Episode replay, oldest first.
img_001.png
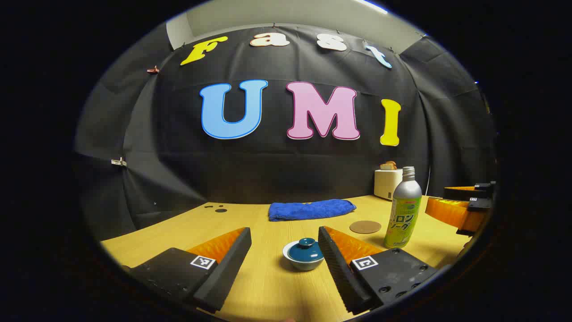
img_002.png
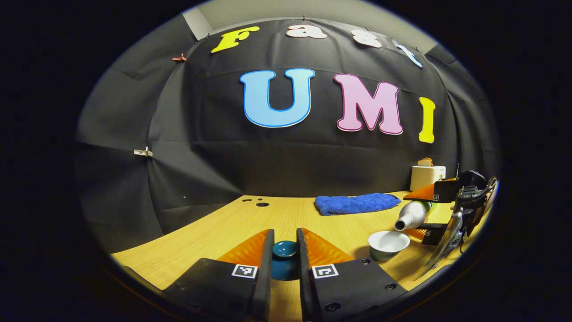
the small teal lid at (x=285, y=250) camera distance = 10.2 cm
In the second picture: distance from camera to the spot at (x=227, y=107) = 56.9 cm
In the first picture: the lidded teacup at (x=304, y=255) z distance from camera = 18.0 cm
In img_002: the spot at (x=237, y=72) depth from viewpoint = 54.0 cm
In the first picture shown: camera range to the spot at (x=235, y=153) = 62.3 cm
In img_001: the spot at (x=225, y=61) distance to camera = 54.1 cm
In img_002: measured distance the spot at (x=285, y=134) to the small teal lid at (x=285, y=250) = 54.1 cm
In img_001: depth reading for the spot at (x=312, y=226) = 40.8 cm
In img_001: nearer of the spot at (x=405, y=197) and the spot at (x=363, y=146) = the spot at (x=405, y=197)
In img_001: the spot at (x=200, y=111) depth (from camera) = 55.5 cm
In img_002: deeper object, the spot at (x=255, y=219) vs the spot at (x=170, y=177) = the spot at (x=170, y=177)
